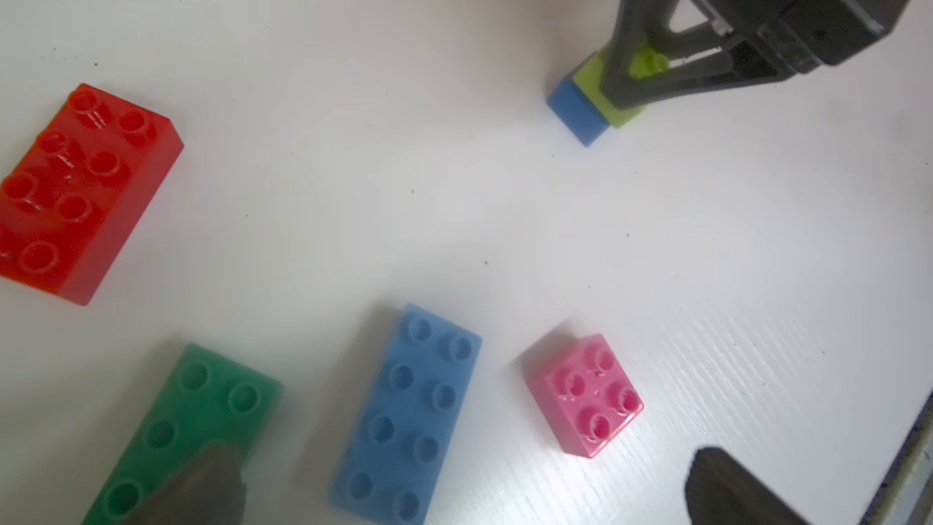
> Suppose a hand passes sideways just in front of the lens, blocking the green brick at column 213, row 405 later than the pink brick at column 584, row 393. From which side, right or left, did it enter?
Right.
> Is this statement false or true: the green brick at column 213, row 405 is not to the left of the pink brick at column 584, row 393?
False.
